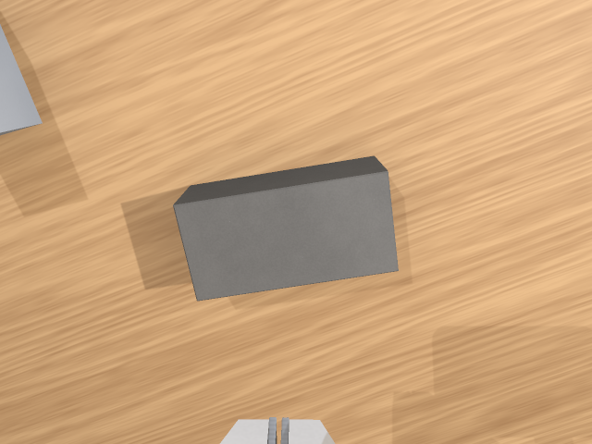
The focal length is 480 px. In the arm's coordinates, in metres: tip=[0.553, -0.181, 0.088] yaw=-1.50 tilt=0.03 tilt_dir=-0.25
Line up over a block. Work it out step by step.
Block: at (288, 228)
Going straight down, the gripper lands at: (287, 241)
Gap right in the image ≈ 0.000 m
Gap up in the image ≈ 0.005 m
Image right, in the arm's axes = (cos(yaw), sin(yaw)) = (cos(-1.50), sin(-1.50)) = (0.071, -0.997)
Image up, in the arm's axes = (-sin(yaw), cos(yaw)) = (0.997, 0.071)
Move = gap right * image right + gap up * image up = 0.000 * (0.071, -0.997) + 0.005 * (0.997, 0.071) = (0.005, 0.000) m
New position = tip + move = (0.553, -0.181) + (0.005, 0.000) = (0.558, -0.181) m
Length of the move = sqrt(0.005^2 + 0.000^2) = 0.005 m
Already lined up (within 0.02 m)? 0.005 < 0.02, so yes
